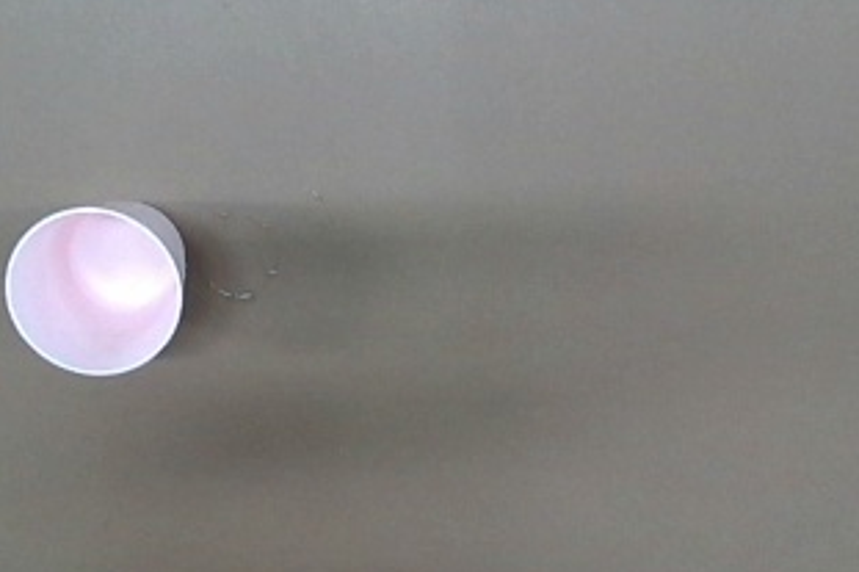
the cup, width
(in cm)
8.7 cm.
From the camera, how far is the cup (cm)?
53.5 cm.
